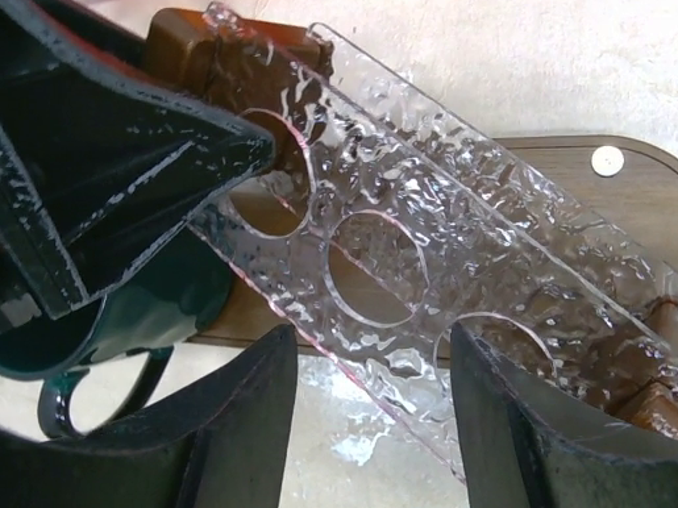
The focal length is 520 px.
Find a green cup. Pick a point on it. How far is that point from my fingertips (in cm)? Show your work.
Where the fingertips would meet: at (371, 337), depth ≈ 14.9 cm
Green cup: at (171, 300), depth ≈ 21.8 cm
Ahead = object depth − fingertip depth = 21.8 − 14.9 = 6.9 cm
Right of the fingertips ≈ -8.5 cm
Down from the fingertips ≈ -0.7 cm
Total distance = √(ahead² + right² + down²) = √(6.9² + (-8.5)² + (-0.7)²) = 11.0 cm
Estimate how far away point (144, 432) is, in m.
0.074
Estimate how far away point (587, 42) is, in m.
0.233
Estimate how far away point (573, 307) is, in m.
0.141
